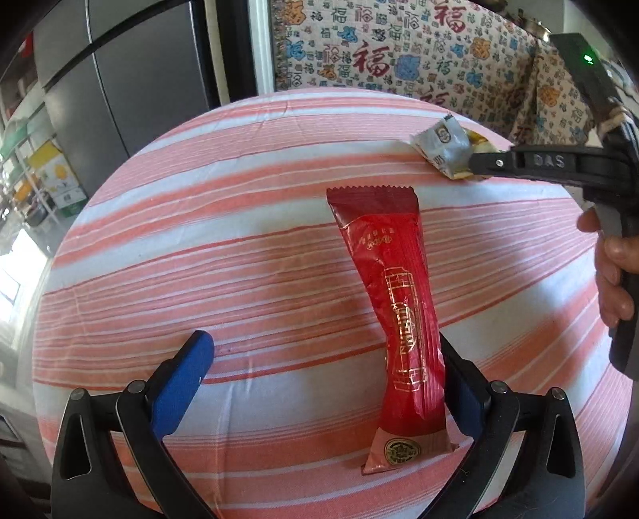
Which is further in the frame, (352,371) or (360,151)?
(360,151)

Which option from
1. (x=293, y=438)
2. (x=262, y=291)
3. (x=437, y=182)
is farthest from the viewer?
(x=437, y=182)

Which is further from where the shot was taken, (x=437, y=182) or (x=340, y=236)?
(x=437, y=182)

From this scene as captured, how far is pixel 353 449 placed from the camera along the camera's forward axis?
0.08 meters

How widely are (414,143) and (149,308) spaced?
258 mm

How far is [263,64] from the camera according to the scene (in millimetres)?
513

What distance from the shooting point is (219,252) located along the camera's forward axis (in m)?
0.14

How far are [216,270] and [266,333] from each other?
0.163ft

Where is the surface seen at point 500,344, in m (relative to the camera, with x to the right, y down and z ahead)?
(0.100, 0.043, 0.102)

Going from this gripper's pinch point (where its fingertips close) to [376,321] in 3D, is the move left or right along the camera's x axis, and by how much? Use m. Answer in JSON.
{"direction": "right", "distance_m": 0.029}

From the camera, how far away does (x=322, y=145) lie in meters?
0.21

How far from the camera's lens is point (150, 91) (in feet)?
1.98

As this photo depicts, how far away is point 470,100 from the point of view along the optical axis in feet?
1.99

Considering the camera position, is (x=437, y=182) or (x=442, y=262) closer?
(x=442, y=262)

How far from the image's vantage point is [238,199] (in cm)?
16.9

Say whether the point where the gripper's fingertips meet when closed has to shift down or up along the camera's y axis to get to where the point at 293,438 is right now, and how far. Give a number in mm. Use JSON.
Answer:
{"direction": "down", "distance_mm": 36}

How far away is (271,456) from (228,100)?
0.81 metres

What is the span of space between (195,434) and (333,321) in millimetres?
86

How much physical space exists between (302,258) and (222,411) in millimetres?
90

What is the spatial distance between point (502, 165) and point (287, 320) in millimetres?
188

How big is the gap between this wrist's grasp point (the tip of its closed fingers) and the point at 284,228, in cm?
6.5

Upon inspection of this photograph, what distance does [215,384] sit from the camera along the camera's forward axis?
0.10 m

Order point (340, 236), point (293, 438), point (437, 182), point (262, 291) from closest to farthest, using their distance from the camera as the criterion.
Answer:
point (293, 438), point (262, 291), point (340, 236), point (437, 182)

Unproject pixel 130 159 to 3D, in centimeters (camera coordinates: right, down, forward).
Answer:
(-24.2, -13.9, 22.9)

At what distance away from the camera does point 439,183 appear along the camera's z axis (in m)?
0.18

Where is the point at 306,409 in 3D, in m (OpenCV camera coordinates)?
(-0.004, 0.060, 0.091)

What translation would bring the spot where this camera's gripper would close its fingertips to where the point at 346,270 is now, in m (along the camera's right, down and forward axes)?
(0.016, -0.033, 0.002)
